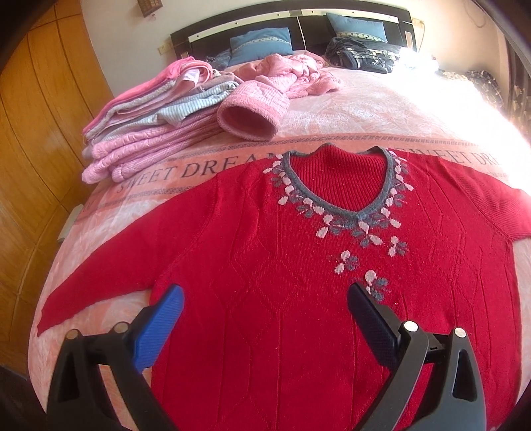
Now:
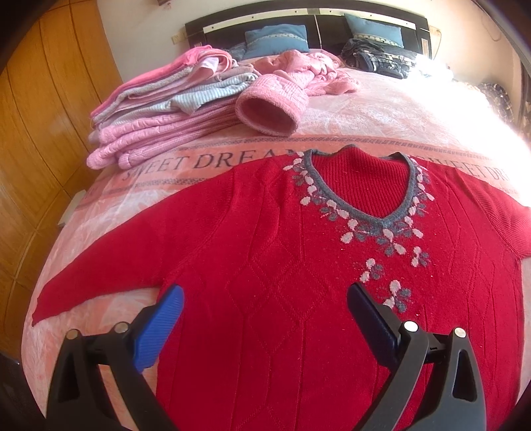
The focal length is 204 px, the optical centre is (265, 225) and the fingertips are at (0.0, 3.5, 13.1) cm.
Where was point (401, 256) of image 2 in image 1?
[377, 246]
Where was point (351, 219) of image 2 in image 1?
[326, 215]
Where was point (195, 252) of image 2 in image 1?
[183, 255]
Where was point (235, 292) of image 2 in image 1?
[218, 289]
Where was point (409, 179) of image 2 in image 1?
[387, 171]
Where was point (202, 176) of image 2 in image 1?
[189, 184]
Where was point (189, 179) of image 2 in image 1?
[177, 188]
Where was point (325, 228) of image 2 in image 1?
[301, 225]
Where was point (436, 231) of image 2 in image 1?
[415, 220]
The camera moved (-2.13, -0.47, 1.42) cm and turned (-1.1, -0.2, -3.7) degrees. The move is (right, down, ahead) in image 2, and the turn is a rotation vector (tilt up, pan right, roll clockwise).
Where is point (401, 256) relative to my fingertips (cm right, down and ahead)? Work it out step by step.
Match in image 1: (377, 246)
Lens distortion: too large to triangulate
Depth by eye ≈ 15.9 cm
Right of the camera ≈ 12.7 cm
Down from the camera ≈ 2.9 cm
From the fingertips = (right, down, depth) - fingertips = (12.7, 2.9, 15.9) - (0.0, 3.5, 13.1) = (12.7, -0.6, 2.8) cm
Between the fingers? no
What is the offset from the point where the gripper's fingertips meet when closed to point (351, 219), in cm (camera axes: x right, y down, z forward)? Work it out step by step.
Match in image 1: (326, 215)
Lens distortion: too large to triangulate
Depth by eye ≈ 19.7 cm
Right of the camera ≈ 8.9 cm
Down from the camera ≈ -0.6 cm
From the fingertips = (right, down, depth) - fingertips = (8.9, -0.6, 19.7) - (0.0, 3.5, 13.1) = (8.9, -4.1, 6.6) cm
Between the fingers? no
